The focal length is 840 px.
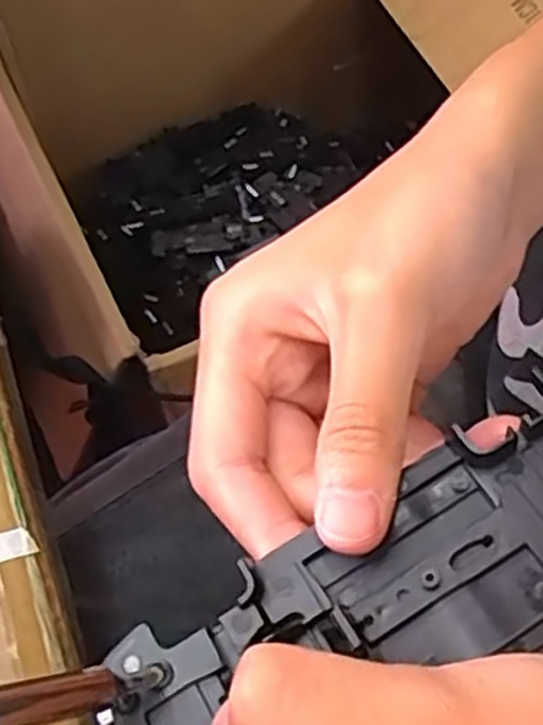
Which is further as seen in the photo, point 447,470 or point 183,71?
point 183,71

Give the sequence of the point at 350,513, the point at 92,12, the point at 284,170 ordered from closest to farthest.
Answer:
the point at 350,513 → the point at 92,12 → the point at 284,170

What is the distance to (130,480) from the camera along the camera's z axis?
0.400m

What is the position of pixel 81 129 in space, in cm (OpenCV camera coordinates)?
(-21.6, -26.6, 96.7)

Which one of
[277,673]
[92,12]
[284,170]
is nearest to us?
[277,673]

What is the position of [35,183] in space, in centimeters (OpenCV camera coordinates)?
(-21.8, -16.5, 78.7)

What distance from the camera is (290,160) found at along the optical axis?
0.990 metres

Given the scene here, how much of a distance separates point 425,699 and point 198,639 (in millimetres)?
51

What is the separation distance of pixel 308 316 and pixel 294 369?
1.5 cm

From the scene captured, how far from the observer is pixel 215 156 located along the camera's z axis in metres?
1.019

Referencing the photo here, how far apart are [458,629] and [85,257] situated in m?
0.670

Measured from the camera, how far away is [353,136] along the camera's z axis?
3.523 ft

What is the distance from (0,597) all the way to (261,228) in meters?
0.804

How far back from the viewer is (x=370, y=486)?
0.175m

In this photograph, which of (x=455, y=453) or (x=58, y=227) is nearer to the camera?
(x=455, y=453)

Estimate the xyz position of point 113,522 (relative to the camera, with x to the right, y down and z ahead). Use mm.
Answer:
(-70, 71, 379)

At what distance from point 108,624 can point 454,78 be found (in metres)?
0.726

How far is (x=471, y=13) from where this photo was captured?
89.0 cm

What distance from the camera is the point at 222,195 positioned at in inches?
38.12

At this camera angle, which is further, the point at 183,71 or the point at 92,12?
the point at 183,71

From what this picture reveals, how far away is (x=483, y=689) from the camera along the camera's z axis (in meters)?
0.145

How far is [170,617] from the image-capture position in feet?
1.191

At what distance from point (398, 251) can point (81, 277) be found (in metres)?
0.636
